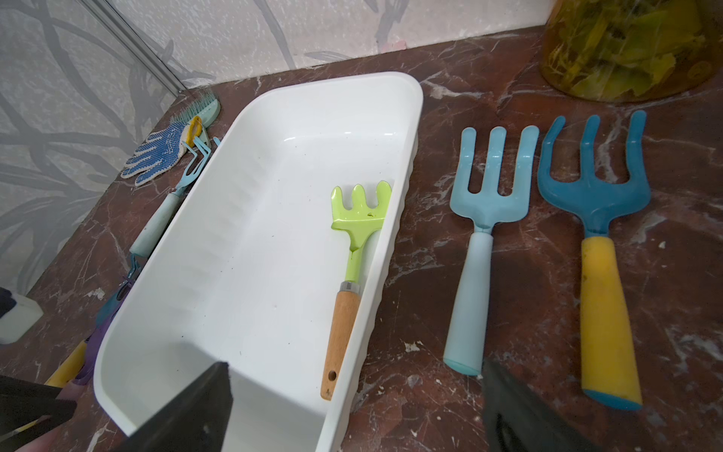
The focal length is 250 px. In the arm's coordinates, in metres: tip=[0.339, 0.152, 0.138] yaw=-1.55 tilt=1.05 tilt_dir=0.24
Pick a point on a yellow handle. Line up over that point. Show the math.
Yellow handle: at (611, 383)
Going straight down, the gripper lands at: (413, 384)
Error right in the image ≈ 0.119 m
Error up in the image ≈ 0.000 m
Image right, in the arm's axes = (cos(yaw), sin(yaw)) = (cos(-1.55), sin(-1.55)) = (0.021, -1.000)
Image up, in the arm's axes = (-sin(yaw), cos(yaw)) = (1.000, 0.021)
Move = error right * image right + error up * image up = 0.119 * (0.021, -1.000) + 0.000 * (1.000, 0.021) = (0.002, -0.119) m
New position = tip + move = (0.339, 0.152) + (0.002, -0.119) = (0.341, 0.033) m
Distance to move = sqrt(0.002^2 + (-0.119)^2) = 0.119 m
Lined up to begin with (within 0.02 m)? 0.119 >= 0.02, so no
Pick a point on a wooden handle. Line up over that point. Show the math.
Wooden handle: at (347, 298)
Going straight down, the gripper lands at: (413, 384)
Error right in the image ≈ -0.047 m
Error up in the image ≈ 0.061 m
Image right, in the arm's axes = (cos(yaw), sin(yaw)) = (cos(-1.55), sin(-1.55)) = (0.021, -1.000)
Image up, in the arm's axes = (-sin(yaw), cos(yaw)) = (1.000, 0.021)
Move = error right * image right + error up * image up = -0.047 * (0.021, -1.000) + 0.061 * (1.000, 0.021) = (0.060, 0.048) m
New position = tip + move = (0.339, 0.152) + (0.060, 0.048) = (0.399, 0.200) m
Distance to move = sqrt(0.060^2 + 0.048^2) = 0.077 m
Lined up to begin with (within 0.02 m)? 0.077 >= 0.02, so no
